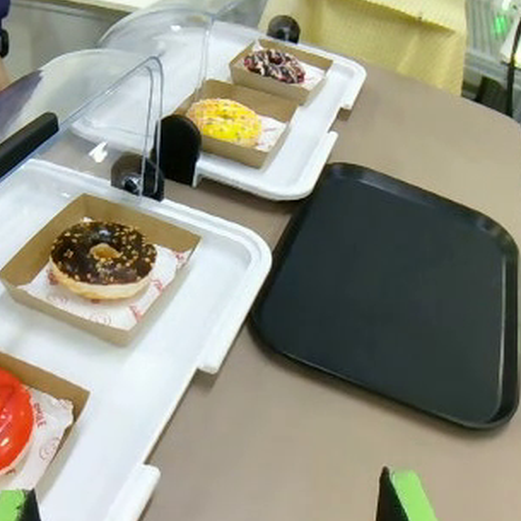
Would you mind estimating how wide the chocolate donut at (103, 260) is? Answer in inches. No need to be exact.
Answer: That'd be about 4in.
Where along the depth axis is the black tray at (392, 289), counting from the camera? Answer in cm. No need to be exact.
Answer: I'd estimate 60cm.
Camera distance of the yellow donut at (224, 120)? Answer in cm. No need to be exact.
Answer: Around 74cm.
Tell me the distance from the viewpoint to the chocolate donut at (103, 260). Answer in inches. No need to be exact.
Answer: Depth: 21in.
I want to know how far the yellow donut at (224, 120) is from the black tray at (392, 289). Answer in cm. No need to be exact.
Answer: I get 31cm.
